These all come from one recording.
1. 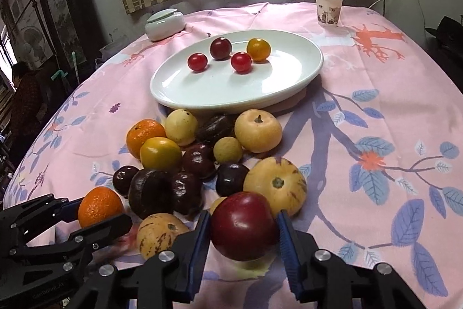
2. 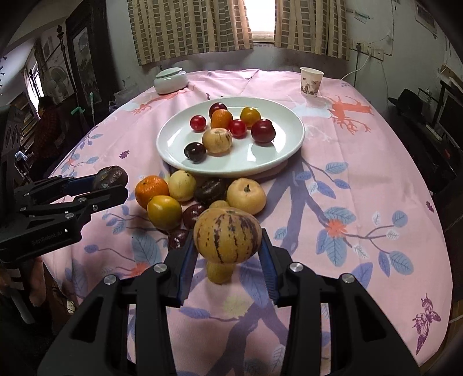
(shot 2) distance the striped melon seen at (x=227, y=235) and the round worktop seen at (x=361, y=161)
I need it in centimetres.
That's roughly 27.9 cm.
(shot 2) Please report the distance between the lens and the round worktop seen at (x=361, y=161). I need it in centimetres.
It's roughly 23.9 cm from the lens.
